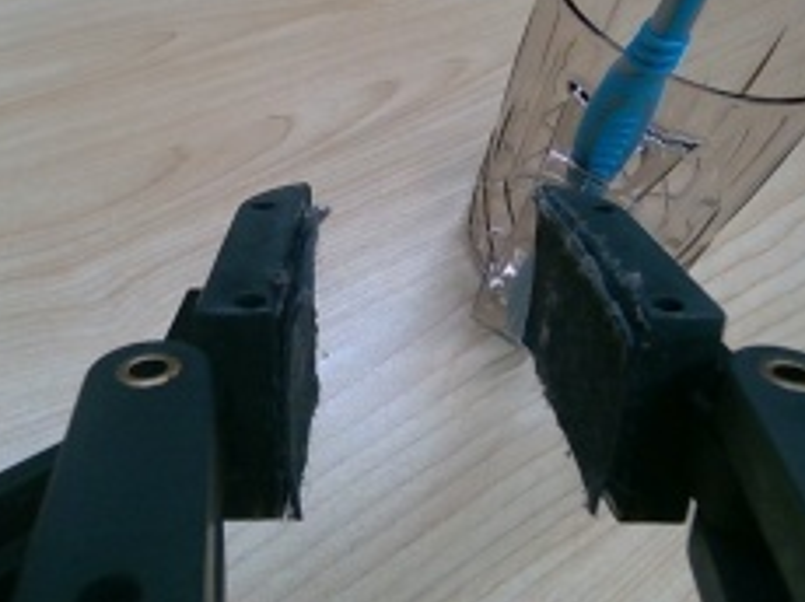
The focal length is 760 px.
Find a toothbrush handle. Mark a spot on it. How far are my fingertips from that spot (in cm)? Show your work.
Where the fingertips would meet: pixel (415, 257), depth ≈ 11.4 cm
Toothbrush handle: pixel (624, 96), depth ≈ 14.4 cm
Ahead = object depth − fingertip depth = 14.4 − 11.4 = 3.0 cm
Right of the fingertips ≈ 4.3 cm
Down from the fingertips ≈ -2.9 cm
Total distance = √(ahead² + right² + down²) = √(3.0² + 4.3² + (-2.9)²) = 6.0 cm
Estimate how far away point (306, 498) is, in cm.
19.4
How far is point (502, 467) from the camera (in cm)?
20.8
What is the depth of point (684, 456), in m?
0.08
